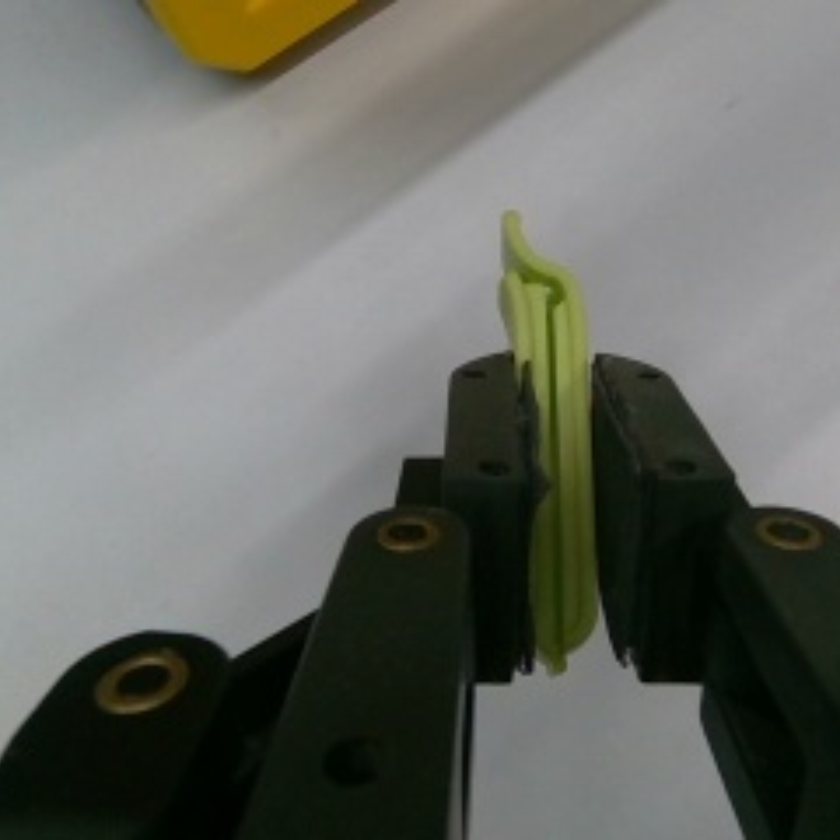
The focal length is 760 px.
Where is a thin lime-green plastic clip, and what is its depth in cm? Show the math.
Location: (544, 306)
Opposite edges: (538, 258), (578, 644)
Size in the image = sqrt((578 - 538)**2 + (644 - 258)**2) = 388 px
Real size ~ 4.7 cm
Depth = focal length * real size / size in the image = 760 * 4.7 / 388 = 9.2 cm
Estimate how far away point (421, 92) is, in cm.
18.8
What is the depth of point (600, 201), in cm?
17.5
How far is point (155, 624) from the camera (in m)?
0.150
